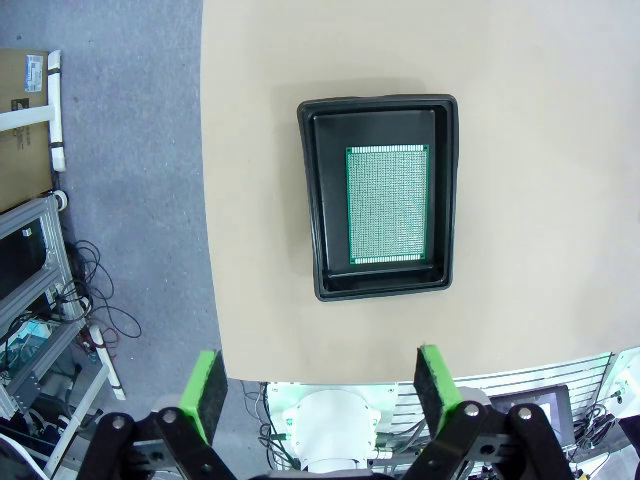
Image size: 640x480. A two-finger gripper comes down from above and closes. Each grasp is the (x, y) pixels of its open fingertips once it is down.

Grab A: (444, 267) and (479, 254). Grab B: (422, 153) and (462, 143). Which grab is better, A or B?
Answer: B

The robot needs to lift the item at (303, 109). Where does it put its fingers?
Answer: [[301, 197], [329, 197]]

